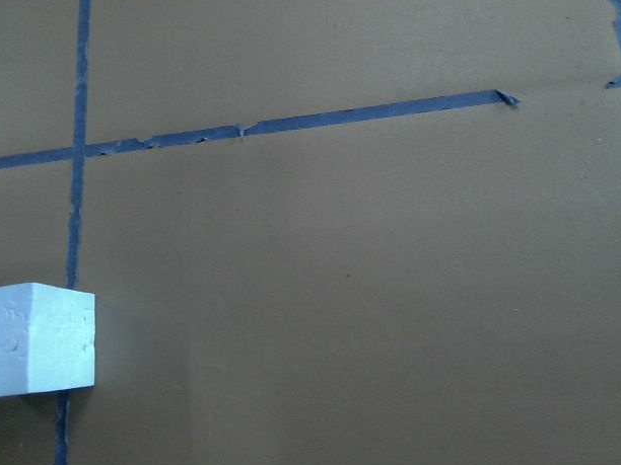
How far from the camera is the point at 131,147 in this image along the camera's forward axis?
35.0 centimetres

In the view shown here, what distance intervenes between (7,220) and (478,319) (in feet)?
1.118

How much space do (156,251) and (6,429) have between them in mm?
153

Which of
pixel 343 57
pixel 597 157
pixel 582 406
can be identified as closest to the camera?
pixel 582 406

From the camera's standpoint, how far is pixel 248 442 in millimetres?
291

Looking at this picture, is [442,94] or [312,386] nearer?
[312,386]

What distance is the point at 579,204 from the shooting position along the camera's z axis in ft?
0.966

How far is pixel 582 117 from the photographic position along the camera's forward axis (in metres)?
0.306

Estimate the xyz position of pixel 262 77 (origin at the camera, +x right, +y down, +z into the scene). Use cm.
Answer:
(-3.6, -11.5, 34.7)

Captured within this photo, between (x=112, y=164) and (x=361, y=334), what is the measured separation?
0.219m

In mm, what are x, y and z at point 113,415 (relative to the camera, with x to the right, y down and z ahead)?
(-128, 120, 306)

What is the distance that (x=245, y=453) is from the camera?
0.952 ft

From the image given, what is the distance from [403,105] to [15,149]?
29.6 cm

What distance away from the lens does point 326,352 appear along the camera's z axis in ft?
0.974

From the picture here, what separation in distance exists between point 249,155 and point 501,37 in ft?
0.642

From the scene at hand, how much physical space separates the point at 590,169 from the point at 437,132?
0.099 meters

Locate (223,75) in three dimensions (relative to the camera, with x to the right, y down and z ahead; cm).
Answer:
(-6.5, -11.8, 35.2)

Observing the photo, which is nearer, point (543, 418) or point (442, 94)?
point (543, 418)

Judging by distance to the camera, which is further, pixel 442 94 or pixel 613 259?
pixel 442 94

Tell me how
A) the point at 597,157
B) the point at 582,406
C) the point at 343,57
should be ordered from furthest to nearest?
the point at 343,57 > the point at 597,157 > the point at 582,406

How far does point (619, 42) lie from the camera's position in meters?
0.314

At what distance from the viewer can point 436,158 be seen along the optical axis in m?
0.315

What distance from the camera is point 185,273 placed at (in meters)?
0.322
